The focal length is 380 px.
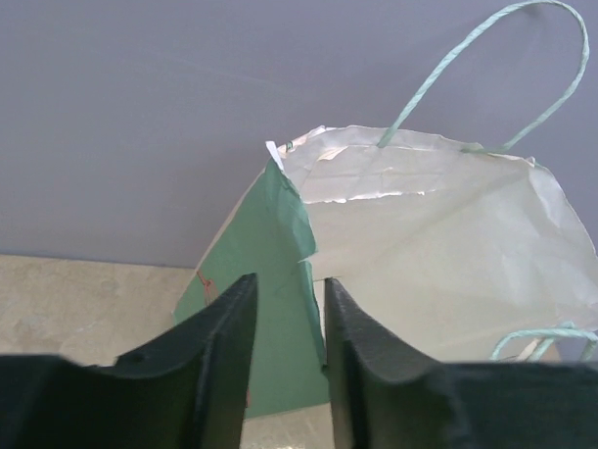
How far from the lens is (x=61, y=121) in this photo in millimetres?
223

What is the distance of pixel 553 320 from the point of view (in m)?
0.262

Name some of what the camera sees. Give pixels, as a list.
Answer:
- paper bag (431,252)

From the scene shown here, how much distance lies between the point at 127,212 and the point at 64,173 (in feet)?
0.187

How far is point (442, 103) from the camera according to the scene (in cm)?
24.3

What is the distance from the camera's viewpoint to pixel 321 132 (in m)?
0.175

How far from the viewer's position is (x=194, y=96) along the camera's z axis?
8.61 inches

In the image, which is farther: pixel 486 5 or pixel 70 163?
pixel 70 163

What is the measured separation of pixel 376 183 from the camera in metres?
0.230

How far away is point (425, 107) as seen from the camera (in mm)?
245

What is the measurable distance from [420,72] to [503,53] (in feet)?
0.158

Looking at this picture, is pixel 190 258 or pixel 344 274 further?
pixel 344 274

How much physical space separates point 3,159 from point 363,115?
23.0 cm

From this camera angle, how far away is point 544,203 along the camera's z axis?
26.2 centimetres

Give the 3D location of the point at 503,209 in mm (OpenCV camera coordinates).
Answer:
(152, -11, 278)

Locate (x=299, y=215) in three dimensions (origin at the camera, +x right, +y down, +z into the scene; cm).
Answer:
(0.0, -0.4, 15.4)

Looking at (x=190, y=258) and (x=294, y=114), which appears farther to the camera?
(x=190, y=258)

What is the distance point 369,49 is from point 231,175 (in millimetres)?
133
